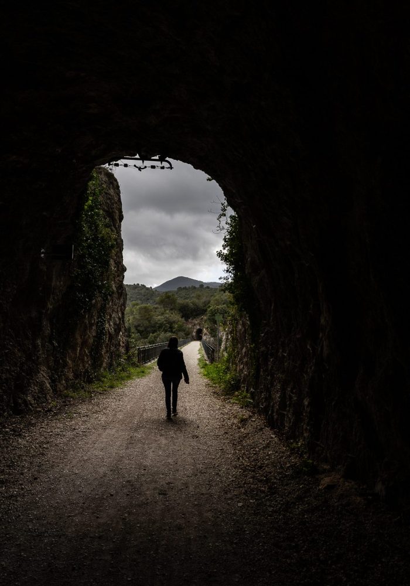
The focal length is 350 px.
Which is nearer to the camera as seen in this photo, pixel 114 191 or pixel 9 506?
pixel 9 506

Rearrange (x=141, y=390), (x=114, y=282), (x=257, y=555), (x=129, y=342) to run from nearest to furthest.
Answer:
(x=257, y=555), (x=141, y=390), (x=114, y=282), (x=129, y=342)

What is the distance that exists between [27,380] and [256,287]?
19.4 feet

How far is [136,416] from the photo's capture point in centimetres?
840

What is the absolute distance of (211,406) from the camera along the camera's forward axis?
9.70 meters

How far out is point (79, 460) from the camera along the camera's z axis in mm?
5336

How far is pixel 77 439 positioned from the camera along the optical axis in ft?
21.0

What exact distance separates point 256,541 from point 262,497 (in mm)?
992

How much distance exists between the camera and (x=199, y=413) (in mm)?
8914

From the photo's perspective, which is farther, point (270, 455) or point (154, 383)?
point (154, 383)

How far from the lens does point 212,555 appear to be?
3088 mm

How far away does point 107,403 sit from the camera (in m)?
9.74

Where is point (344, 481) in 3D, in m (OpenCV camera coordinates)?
(1.73, 2.34, 4.30)

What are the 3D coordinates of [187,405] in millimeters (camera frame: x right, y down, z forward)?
(-512, 3214, 9938)

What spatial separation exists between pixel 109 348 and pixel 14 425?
8.41 meters

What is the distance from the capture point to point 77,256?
36.6ft

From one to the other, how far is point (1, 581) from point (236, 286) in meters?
8.11

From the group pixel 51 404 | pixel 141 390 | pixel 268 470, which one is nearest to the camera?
pixel 268 470

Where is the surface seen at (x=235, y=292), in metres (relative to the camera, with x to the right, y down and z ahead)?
(0.89, -0.03, 10.23)

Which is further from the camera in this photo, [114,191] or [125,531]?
[114,191]

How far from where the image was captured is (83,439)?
6465 mm

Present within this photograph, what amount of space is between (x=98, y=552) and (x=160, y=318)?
5571 cm

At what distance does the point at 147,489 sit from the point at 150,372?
13.8 meters
